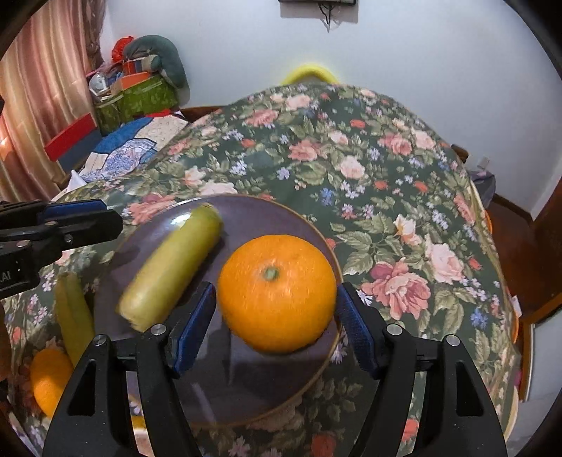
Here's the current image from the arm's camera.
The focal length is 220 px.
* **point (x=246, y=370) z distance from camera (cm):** 11
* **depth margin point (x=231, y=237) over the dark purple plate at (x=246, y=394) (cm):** 8
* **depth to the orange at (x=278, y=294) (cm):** 9
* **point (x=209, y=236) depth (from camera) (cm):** 16
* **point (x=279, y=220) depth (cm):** 18
